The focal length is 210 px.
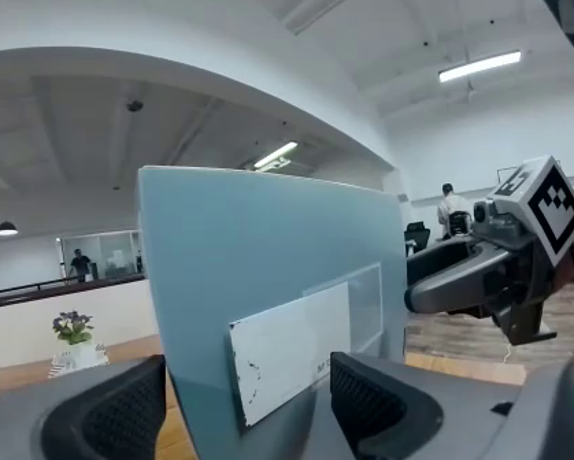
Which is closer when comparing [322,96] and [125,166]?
[322,96]

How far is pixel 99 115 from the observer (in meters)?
2.257

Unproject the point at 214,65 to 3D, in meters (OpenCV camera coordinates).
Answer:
(-0.411, -1.076, 1.101)

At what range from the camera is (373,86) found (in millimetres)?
3014

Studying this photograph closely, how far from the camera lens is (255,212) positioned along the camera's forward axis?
83mm

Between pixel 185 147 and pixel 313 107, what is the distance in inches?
125.31

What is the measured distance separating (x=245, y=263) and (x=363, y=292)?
7.6 centimetres

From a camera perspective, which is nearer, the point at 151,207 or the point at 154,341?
the point at 151,207

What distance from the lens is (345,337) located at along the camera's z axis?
0.343ft

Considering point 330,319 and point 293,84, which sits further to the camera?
point 293,84

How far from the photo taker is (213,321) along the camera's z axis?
0.067 metres

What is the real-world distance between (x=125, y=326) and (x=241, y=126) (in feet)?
13.039

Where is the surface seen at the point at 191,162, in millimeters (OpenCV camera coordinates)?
(-2262, -1707, 4593)

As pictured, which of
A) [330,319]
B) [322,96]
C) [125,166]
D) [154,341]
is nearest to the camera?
[330,319]

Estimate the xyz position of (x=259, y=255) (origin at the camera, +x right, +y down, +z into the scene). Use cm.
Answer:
(-1.1, 1.0, 8.2)

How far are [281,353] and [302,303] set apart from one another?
24 mm

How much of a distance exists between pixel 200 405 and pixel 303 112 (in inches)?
80.15

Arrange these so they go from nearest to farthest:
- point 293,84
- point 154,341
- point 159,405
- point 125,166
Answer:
1. point 159,405
2. point 154,341
3. point 293,84
4. point 125,166

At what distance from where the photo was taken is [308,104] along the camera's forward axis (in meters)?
1.821

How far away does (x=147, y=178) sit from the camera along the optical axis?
0.061 m

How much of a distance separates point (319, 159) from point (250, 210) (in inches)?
205.33

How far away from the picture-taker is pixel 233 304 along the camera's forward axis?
2.84 inches

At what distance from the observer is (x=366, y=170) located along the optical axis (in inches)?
169.98
